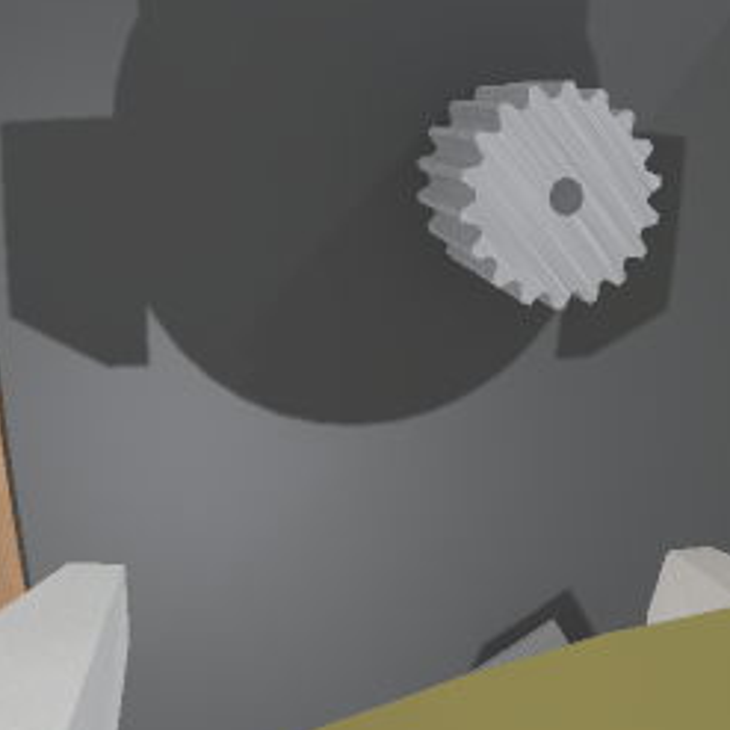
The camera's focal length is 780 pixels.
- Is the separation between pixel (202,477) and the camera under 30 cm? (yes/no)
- Yes
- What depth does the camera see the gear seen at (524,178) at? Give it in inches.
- Roughly 4.3 in from the viewpoint.
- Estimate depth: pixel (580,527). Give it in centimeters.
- Looks like 16.0 cm.
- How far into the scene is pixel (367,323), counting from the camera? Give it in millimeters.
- Approximately 136 mm.
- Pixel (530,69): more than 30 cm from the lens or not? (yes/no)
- No
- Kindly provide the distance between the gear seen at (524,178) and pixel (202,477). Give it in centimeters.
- ~7.7 cm
